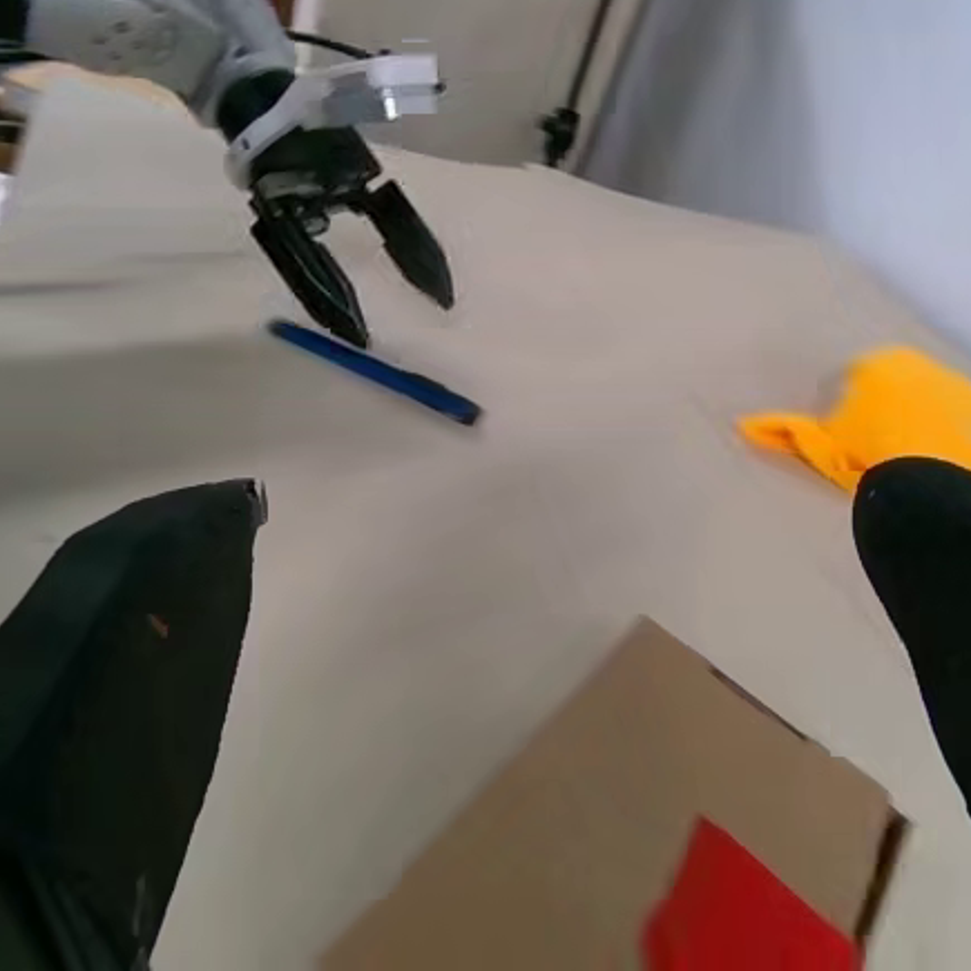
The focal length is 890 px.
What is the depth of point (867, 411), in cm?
58.6
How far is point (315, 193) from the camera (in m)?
0.40
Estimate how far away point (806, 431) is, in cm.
55.8
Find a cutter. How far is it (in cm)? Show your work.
Position in the image: (378, 376)
Opposite edges: (272, 321), (479, 417)
Size in pixels = √((479 − 272)² + (417 − 321)²) = 228 px
Real size ≈ 12.7 cm
Depth = focal length × real size ÷ size in pixels = 890 × 12.7 ÷ 228 = 49.6 cm
